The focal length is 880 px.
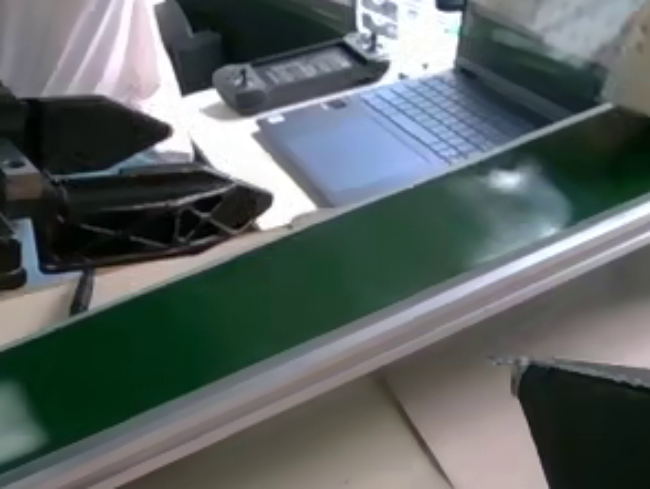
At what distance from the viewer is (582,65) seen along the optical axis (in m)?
0.67

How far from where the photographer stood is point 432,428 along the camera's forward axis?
0.40 meters

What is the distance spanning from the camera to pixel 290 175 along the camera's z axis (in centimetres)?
76.3

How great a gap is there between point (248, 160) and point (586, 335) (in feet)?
1.36

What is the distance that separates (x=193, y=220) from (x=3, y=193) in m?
0.07

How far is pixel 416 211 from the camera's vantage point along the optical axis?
422 millimetres

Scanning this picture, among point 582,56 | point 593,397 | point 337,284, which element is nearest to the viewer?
point 593,397

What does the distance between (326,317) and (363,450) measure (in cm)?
7.4

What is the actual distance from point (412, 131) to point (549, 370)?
2.320 ft

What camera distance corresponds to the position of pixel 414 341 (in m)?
0.37

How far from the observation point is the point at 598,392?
9.2 centimetres

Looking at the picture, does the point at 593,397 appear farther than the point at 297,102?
No

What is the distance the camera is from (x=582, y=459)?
94mm

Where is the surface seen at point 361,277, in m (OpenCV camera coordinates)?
(0.015, 0.014, 0.382)

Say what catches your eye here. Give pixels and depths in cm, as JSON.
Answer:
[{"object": "belt", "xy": [379, 279], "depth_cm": 38.0}]

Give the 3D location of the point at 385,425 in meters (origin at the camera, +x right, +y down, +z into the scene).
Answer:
(0.028, 0.084, 0.407)

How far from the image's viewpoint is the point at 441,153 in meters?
0.75

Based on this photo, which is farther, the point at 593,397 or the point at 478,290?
the point at 478,290
